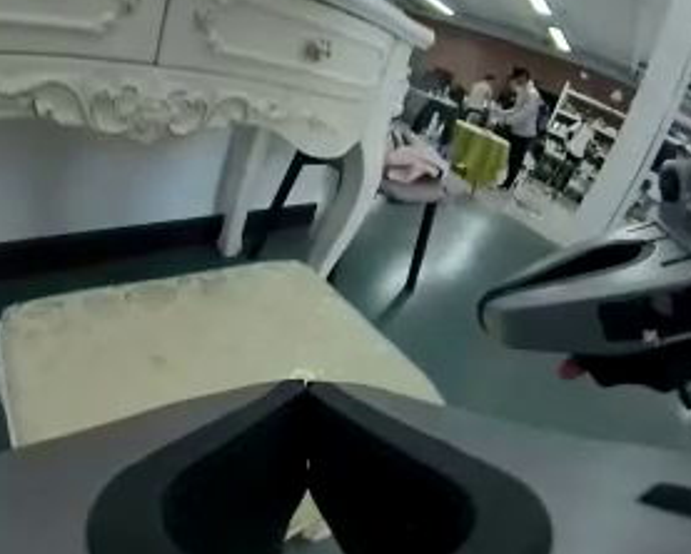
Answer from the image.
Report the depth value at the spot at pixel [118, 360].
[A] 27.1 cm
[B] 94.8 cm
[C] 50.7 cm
A
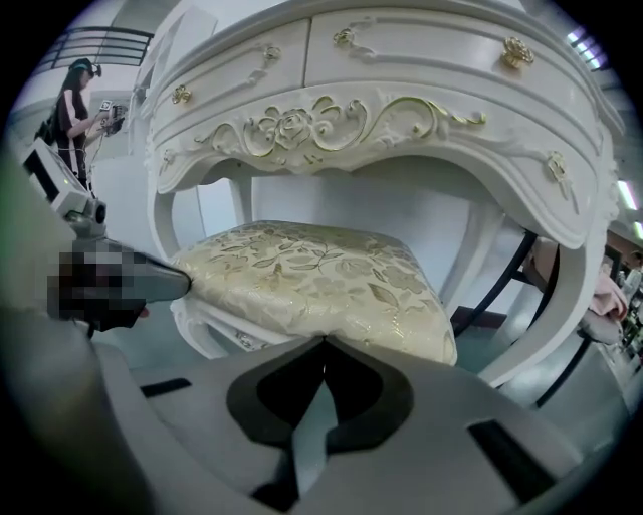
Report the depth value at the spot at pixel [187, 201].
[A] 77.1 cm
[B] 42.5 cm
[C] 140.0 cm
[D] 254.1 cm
A
